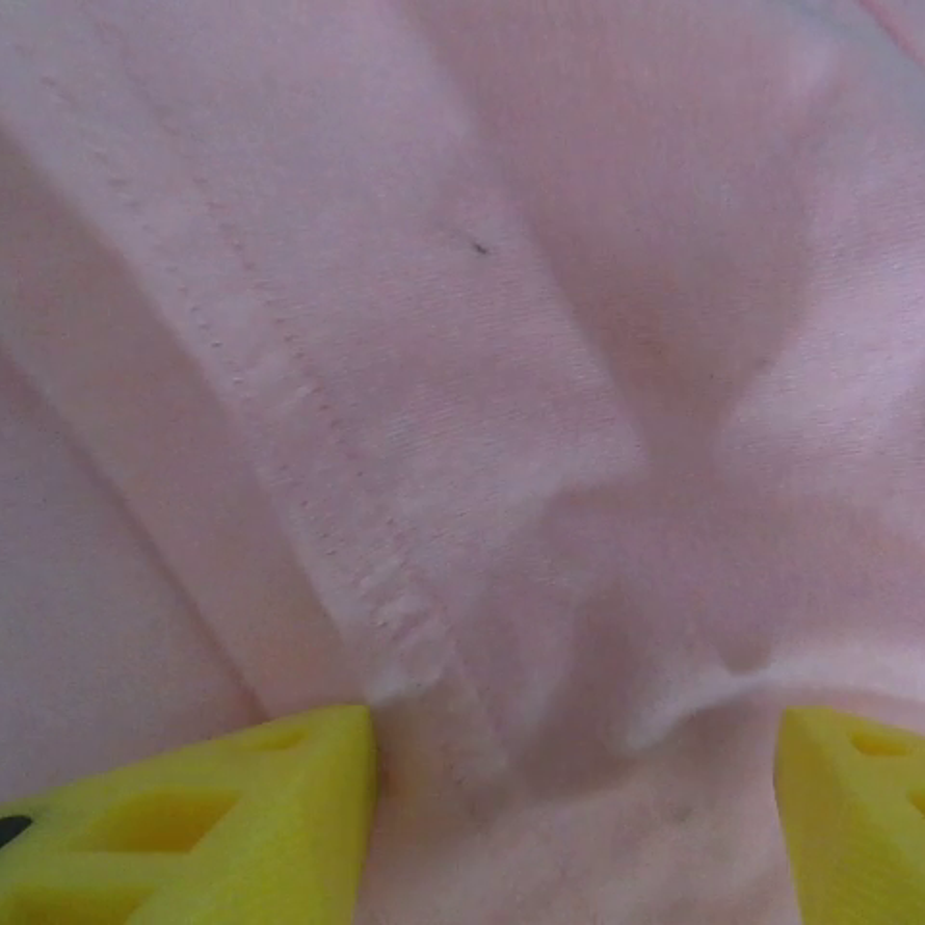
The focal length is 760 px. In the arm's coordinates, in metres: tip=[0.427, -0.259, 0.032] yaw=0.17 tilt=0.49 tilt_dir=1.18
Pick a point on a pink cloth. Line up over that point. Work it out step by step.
Pink cloth: pixel (575, 384)
Spot straight below the gripper: (558, 724)
Offset right in the picture ≈ 0.002 m
Offset up in the picture ≈ 0.045 m
Picture right, in the arm's axes = (cos(yaw), sin(yaw)) = (cos(0.17), sin(0.17)) = (0.986, 0.169)
Picture up, in the arm's axes = (-sin(yaw), cos(yaw)) = (-0.169, 0.986)
Move = offset right × picture right + offset up × picture up = 0.002 × (0.986, 0.169) + 0.045 × (-0.169, 0.986) = (-0.006, 0.045) m
New position = tip + move = (0.427, -0.259) + (-0.006, 0.045) = (0.421, -0.214) m
Length of the move = √((-0.006)² + 0.045²) = 0.045 m
Lined up before the move (within 0.02 m)? 0.045 ≥ 0.02, so no
